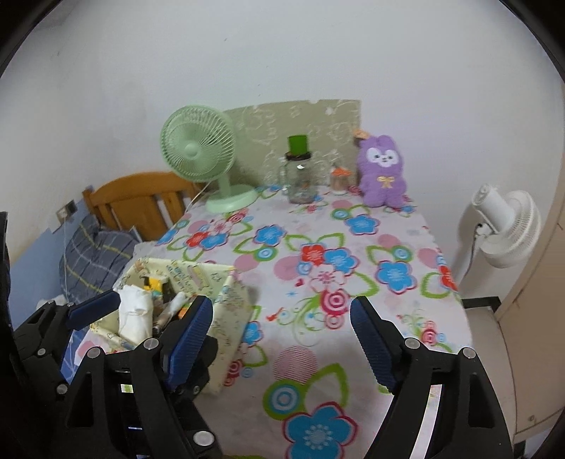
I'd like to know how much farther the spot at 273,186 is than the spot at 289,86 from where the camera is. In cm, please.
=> 20.7
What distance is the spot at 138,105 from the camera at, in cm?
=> 60.4
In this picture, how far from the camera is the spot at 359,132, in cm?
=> 55.3
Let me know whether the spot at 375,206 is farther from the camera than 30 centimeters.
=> yes
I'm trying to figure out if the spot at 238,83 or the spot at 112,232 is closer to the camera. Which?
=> spot at 238,83
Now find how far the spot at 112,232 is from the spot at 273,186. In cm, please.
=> 90.1
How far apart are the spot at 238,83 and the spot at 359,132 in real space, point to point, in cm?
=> 40.1
